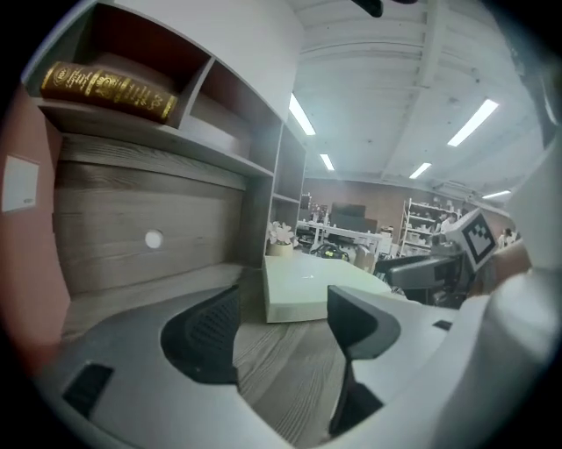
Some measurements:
Q1. In this picture, how far from the camera is point [355, 295]? Measure in centimeters. Just the number.
A1. 6.6

Q2. So how far away from us is point [228, 156] in this picture? Measure in centimeters. Just the number.
A2. 27.2

Q3. Seen from the camera, which is farther off, point [189, 185] or point [296, 112]?
A3. point [296, 112]

Q4. Point [169, 164] vs point [307, 179]: is the first one farther from the camera?
A4. no

Q5. What is the distance between the camera and point [266, 115]? Measure in centimeters. Just the number.
A5. 37.8

Q6. Q: distance between point [228, 156] and point [296, 112]? Measure in centimeters. Just the number.
A6. 205.5

